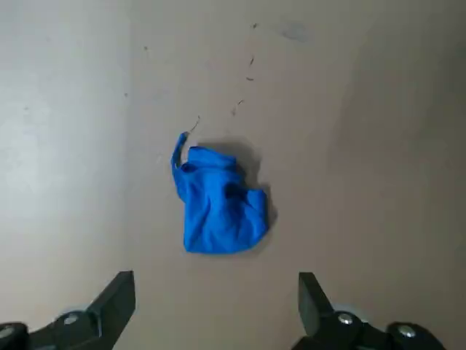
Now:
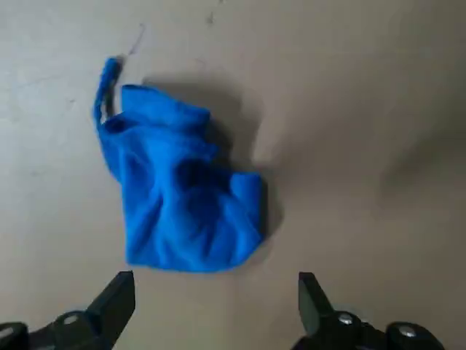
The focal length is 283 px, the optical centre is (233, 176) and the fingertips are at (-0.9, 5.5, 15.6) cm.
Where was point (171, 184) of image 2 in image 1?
[216, 198]
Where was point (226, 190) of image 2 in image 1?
[245, 200]
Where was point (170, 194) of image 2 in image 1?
[216, 204]
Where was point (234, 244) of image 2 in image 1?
[251, 232]
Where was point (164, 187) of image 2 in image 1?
[212, 201]
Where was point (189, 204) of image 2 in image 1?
[226, 209]
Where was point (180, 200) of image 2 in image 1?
[222, 206]
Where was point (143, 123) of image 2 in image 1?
[202, 166]
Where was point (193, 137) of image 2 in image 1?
[229, 171]
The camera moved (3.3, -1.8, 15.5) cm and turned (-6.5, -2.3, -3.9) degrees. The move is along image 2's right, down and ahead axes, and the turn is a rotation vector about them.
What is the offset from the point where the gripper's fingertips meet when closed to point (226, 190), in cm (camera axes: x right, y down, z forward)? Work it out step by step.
Same point in image 1: (245, 200)
Lens distortion: small
With the camera's turn undone = (245, 200) rotated by (6.5, 2.3, 3.9) degrees = (256, 169)
Disparity in x = 256 - 226 = 30 px
Pixels from centre = 256 - 233 = 23 px
Depth = (focal length * move right - pixels from centre * move ahead) / disparity = (283 * 3.3 - 23 * 15.5) / 30 = (933.9 - 356.5) / 30 = 577.4 / 30 = 19.2 cm
Right of the camera = (x - centre x) * depth / focal length = (226 - 233) * 19.2 / 283 = -0.5 cm
Down from the camera = (y - centre y) * depth / focal length = (190 - 176) * 19.2 / 283 = 0.9 cm
From the fingertips = (right, down, depth) - fingertips = (-0.5, 0.9, 19.2) - (-0.9, 5.5, 15.6) = (0.4, -4.6, 3.6) cm
If I closed now, would that point be between the fingertips? no
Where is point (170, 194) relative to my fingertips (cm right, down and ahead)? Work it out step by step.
Same point in image 1: (216, 204)
Lens distortion: small
With the camera's turn undone = (216, 204) rotated by (6.5, 2.3, 3.9) degrees = (227, 171)
Disparity in x = 227 - 170 = 57 px
Pixels from centre = 227 - 233 = -6 px
Depth = (focal length * move right - pixels from centre * move ahead) / disparity = (283 * 3.3 - (-6) * 15.5) / 57 = (933.9 - (-93)) / 57 = 1026.9 / 57 = 18.0 cm
Right of the camera = (x - centre x) * depth / focal length = (170 - 233) * 18.0 / 283 = -4.0 cm
Down from the camera = (y - centre y) * depth / focal length = (194 - 176) * 18.0 / 283 = 1.1 cm
From the fingertips = (right, down, depth) - fingertips = (-4.0, 1.1, 18.0) - (-0.9, 5.5, 15.6) = (-3.1, -4.4, 2.4) cm
If I closed now, would that point be between the fingertips? no
